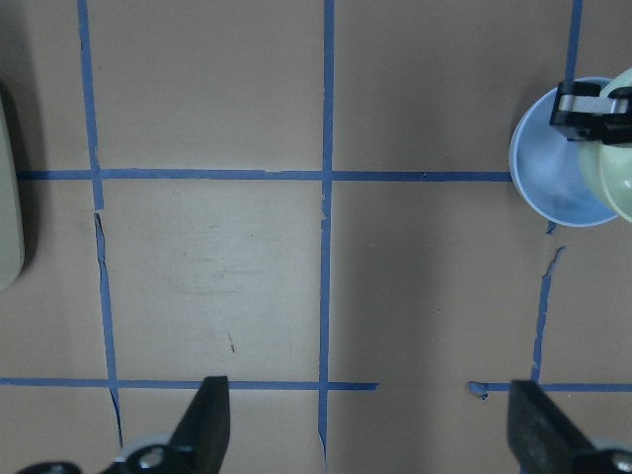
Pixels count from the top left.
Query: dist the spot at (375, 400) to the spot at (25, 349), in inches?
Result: Close to 16.1 in.
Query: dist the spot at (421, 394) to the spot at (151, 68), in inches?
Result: Close to 18.1 in.
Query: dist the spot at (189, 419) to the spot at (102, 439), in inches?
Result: Close to 20.5 in.
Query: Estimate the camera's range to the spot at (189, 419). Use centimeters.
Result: 12.1 cm, roughly.
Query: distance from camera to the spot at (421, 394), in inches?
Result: The spot at (421, 394) sits about 20.9 in away.
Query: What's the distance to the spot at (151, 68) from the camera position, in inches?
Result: About 18.1 in from the camera.
